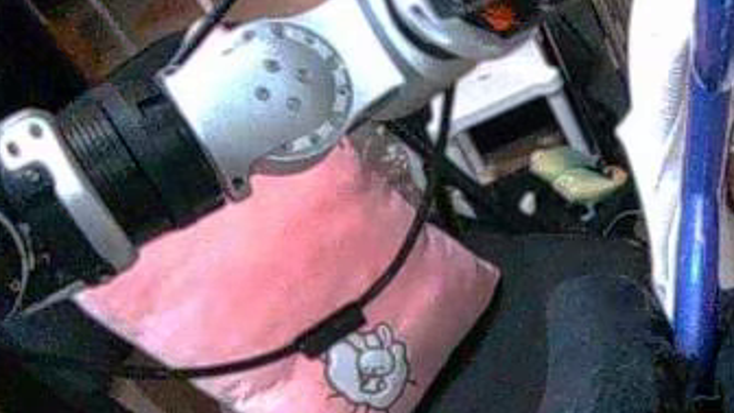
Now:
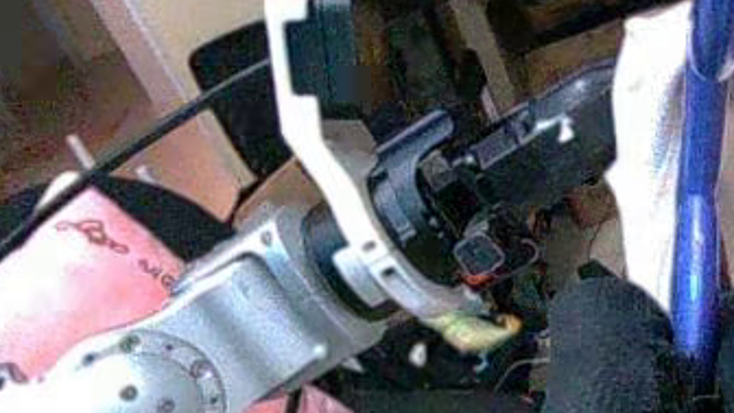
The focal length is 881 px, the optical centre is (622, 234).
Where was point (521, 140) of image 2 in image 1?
moved
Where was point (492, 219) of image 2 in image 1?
moved
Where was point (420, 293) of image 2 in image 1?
moved
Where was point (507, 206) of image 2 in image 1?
moved
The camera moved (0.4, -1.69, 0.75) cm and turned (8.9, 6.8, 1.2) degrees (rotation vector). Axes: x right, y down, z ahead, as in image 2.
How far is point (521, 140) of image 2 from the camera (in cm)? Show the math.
Match in image 1: it moved, so can't triangulate
Depth ≈ 31.2 cm
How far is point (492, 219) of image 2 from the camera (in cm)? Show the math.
Match in image 1: it moved, so can't triangulate
Depth ≈ 30.8 cm
